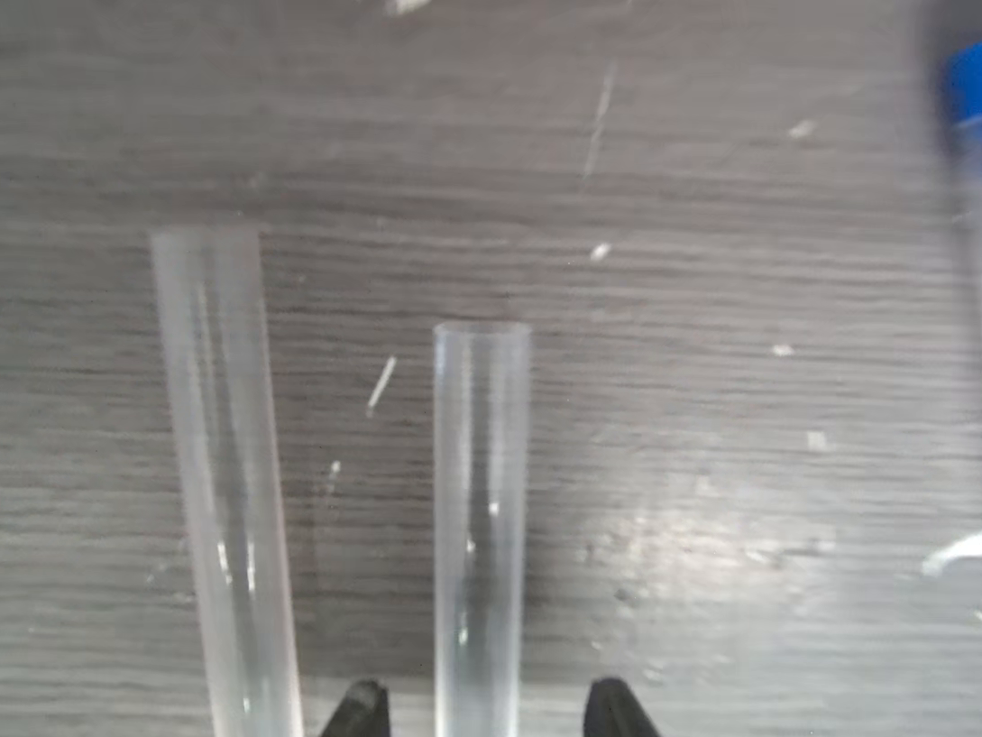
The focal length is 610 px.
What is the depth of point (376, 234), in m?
0.099
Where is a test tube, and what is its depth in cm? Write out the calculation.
Position in the image: (205, 262)
Edges: (188, 547), (283, 537)
Span in pixels = sqrt((283 - 188)^2 + (547 - 537)^2) = 96 px
Physical span ≈ 1.7 cm
Depth = focal length * physical span / span in pixels = 610 * 1.7 / 96 = 10.8 cm
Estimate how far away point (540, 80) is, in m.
0.096
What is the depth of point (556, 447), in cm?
10.7
